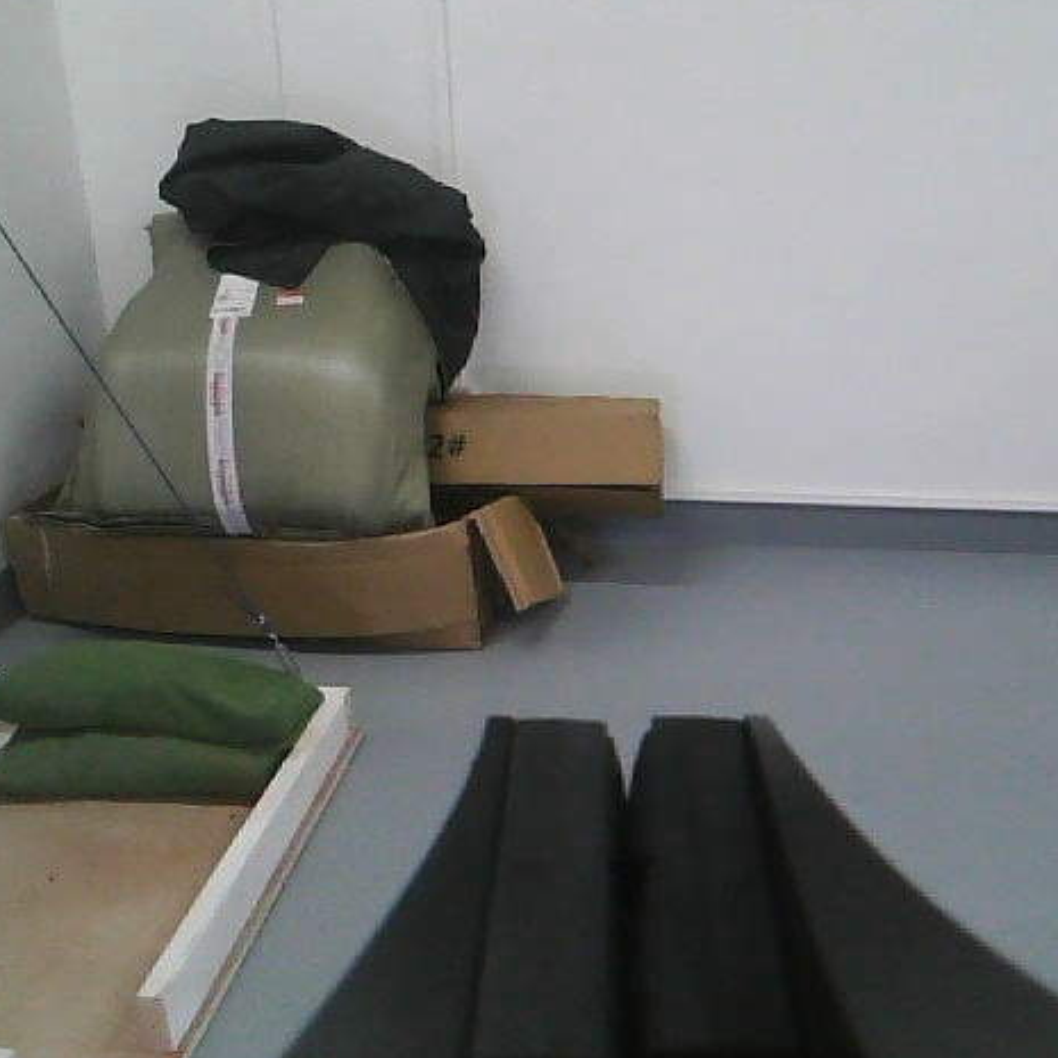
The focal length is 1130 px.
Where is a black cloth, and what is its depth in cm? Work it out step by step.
Location: (276, 189)
Edges: (180, 148), (479, 302)
Apparent size = sqrt((479 - 180)^2 + (302 - 148)^2) = 336 px
Physical size ≈ 59.6 cm
Depth = focal length * physical size / apparent size = 1130 * 59.6 / 336 = 200.4 cm
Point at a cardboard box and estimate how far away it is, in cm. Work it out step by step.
Location: (428, 588)
Edges: (17, 572), (556, 572)
Apparent size = 556 - 17 = 539 px
Physical size ≈ 96.8 cm
Depth = focal length * physical size / apparent size = 1130 * 96.8 / 539 = 202.9 cm
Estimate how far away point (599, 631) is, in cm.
210.5
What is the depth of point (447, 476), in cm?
215.3
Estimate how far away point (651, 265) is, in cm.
230.3
